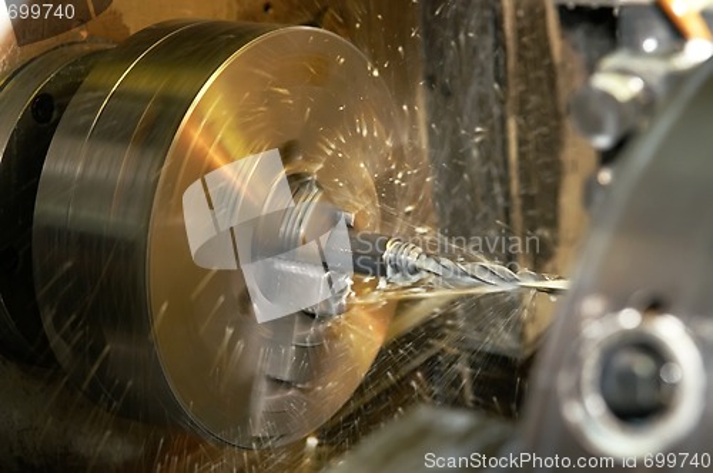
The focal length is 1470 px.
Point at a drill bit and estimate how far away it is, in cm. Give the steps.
Location: (439, 267)
Edge pixels: (351, 250), (565, 289)
Apparent size = √((565 − 351)² + (289 − 250)²) = 218 px
Actual size ≈ 10.5 cm
Depth = focal length × actual size ÷ apparent size = 1470 × 10.5 ÷ 218 = 70.8 cm
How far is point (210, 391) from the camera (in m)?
0.660
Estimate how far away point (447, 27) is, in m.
0.895
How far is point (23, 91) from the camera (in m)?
0.686
